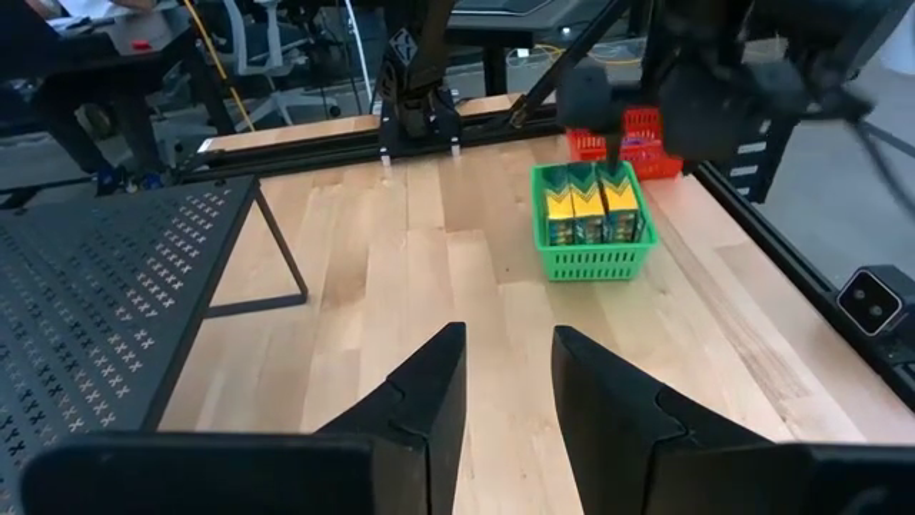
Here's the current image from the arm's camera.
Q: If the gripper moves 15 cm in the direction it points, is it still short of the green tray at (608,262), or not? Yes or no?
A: yes
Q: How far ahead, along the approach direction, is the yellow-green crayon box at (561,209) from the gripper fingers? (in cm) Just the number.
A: 36.0
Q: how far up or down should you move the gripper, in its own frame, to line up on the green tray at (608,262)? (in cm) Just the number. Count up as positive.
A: -10.2
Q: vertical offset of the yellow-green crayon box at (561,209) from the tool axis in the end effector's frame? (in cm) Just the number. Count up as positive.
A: -5.4
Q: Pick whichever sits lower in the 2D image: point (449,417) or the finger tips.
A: point (449,417)
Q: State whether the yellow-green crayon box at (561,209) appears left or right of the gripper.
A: right
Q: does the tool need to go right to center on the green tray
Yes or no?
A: yes
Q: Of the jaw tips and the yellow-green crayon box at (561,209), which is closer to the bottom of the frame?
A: the jaw tips
